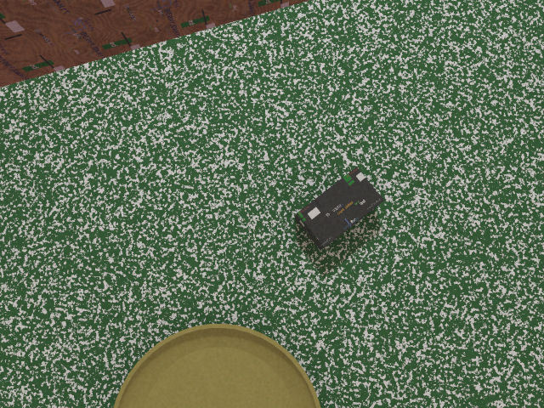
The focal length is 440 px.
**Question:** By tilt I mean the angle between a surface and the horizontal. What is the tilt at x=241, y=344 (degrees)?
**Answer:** 23

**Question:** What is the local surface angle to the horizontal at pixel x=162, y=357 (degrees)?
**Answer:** 30

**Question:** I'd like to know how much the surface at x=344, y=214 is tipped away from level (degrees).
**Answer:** 0

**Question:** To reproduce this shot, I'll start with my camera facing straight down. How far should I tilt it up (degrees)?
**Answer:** 9

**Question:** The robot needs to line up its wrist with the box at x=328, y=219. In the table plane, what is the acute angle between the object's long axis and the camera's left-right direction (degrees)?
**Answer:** 38

